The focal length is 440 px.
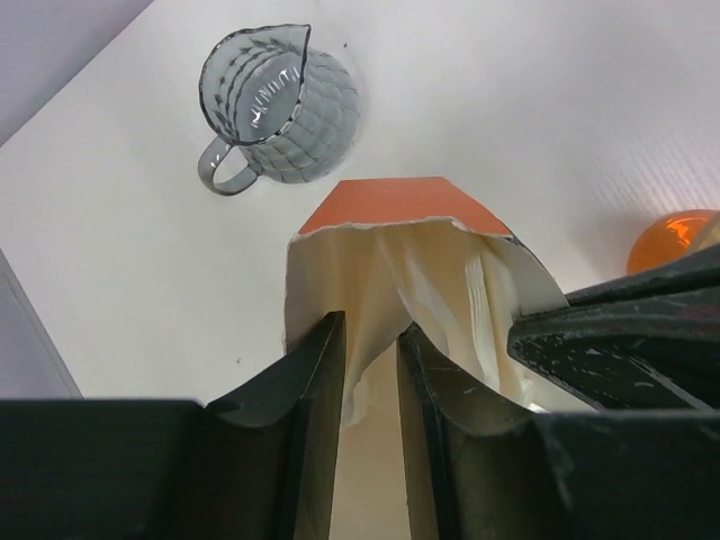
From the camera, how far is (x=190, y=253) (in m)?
0.418

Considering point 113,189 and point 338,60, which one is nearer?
point 338,60

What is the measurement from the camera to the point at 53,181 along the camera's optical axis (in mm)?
452

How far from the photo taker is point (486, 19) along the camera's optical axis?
13.27 inches

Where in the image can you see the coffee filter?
(439, 270)

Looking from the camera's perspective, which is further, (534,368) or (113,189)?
(113,189)

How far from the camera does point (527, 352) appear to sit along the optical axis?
4.80 inches

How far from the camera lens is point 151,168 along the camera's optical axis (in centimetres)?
42.1

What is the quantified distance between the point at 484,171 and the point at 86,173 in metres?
0.389

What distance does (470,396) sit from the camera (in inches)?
3.15

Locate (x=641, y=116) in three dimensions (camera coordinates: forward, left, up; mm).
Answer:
(317, -201, 113)

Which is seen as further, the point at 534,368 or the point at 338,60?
the point at 338,60

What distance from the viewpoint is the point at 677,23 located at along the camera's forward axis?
307 millimetres

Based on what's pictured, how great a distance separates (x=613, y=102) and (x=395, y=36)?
176 mm

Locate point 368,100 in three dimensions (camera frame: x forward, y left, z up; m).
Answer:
(0.365, -0.002, 0.142)

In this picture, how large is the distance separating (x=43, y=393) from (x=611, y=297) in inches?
23.29

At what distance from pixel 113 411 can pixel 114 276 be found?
0.472 metres

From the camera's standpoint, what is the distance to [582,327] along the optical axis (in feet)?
0.337
